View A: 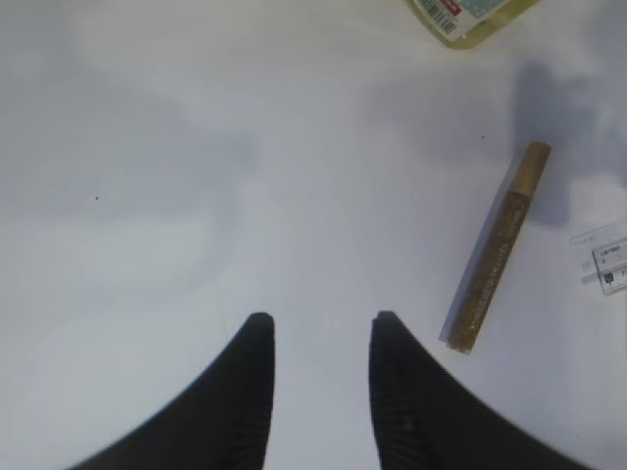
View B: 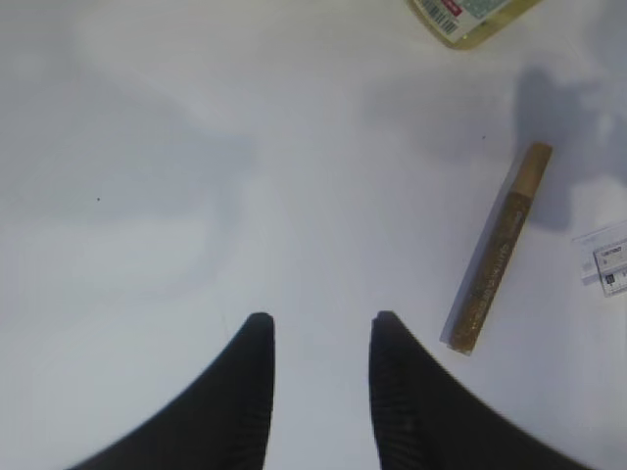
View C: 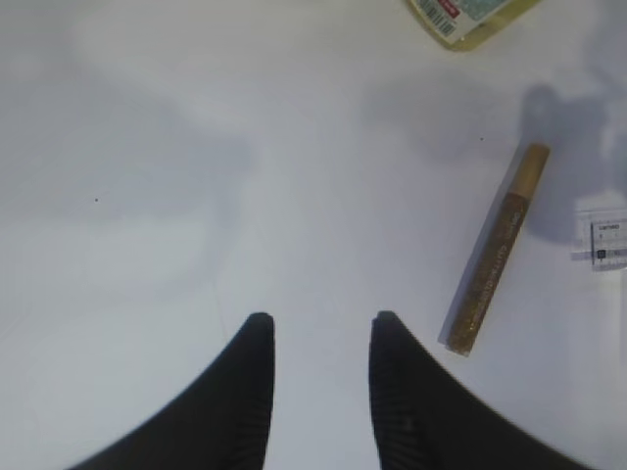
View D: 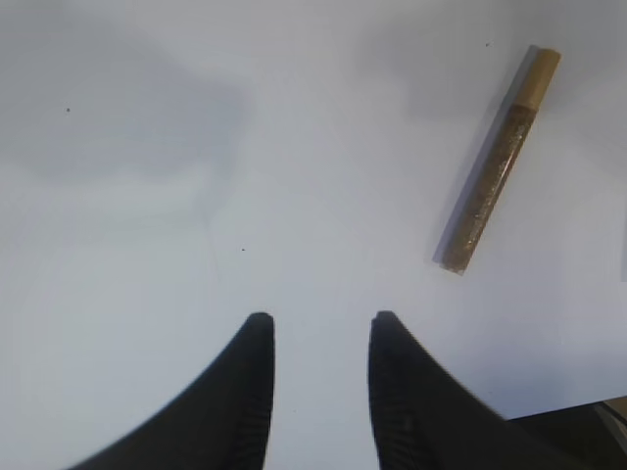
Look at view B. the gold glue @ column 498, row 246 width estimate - 0.014 meters
